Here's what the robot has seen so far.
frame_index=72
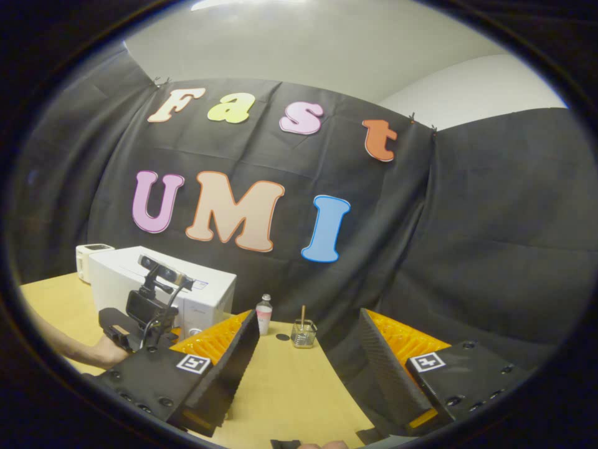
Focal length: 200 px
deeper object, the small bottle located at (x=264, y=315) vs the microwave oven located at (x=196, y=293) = small bottle
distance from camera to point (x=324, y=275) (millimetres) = 953
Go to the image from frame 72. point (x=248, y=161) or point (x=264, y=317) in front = point (x=264, y=317)
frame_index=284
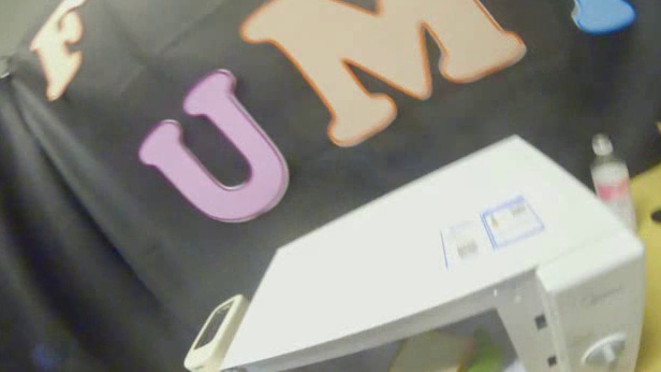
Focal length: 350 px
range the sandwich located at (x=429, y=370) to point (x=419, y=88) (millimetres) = 551
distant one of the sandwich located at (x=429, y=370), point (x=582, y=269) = sandwich located at (x=429, y=370)
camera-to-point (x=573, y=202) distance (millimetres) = 295
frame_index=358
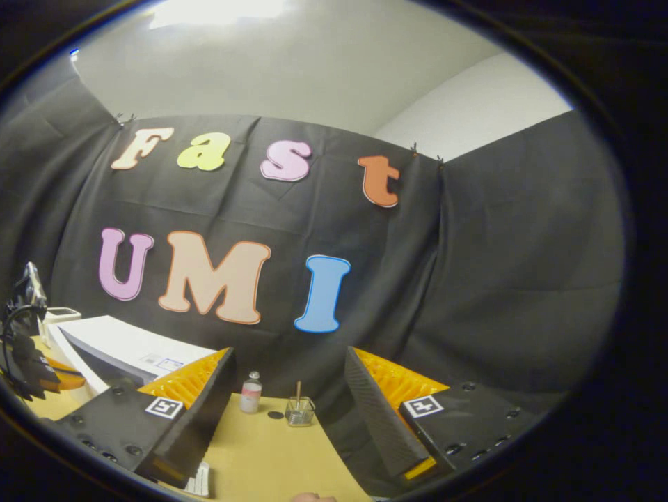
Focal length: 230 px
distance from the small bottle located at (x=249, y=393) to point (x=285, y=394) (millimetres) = 268
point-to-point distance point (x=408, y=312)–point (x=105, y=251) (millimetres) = 1460
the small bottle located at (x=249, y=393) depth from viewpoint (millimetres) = 591
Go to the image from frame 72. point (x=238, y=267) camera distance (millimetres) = 866
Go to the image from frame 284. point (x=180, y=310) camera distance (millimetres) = 842
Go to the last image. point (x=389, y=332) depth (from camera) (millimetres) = 951
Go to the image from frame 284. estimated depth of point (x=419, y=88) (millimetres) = 618
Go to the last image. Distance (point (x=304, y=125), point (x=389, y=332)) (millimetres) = 1257
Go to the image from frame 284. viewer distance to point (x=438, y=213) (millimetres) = 443
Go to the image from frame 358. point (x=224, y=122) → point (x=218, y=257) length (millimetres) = 870
